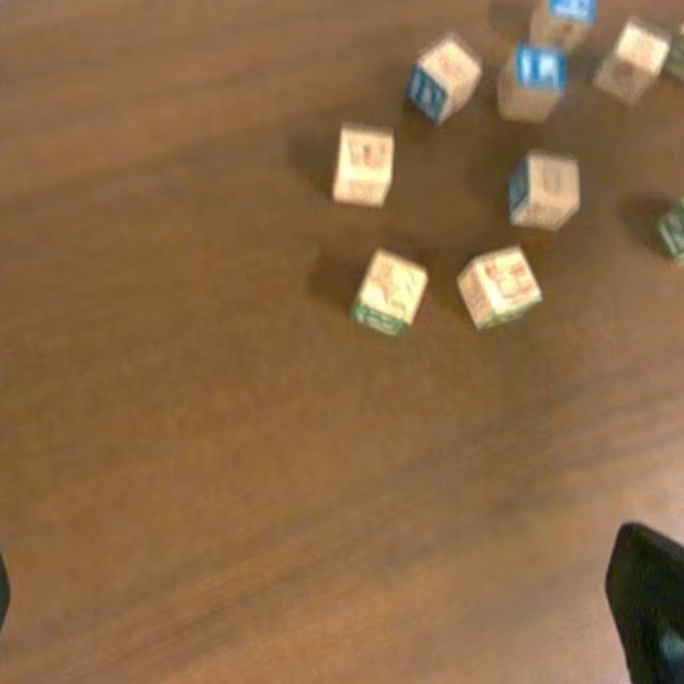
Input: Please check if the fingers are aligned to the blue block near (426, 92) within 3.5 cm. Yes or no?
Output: No
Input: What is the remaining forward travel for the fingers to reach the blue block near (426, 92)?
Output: Approx. 13.6 in
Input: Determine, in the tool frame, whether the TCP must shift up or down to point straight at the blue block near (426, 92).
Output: Up
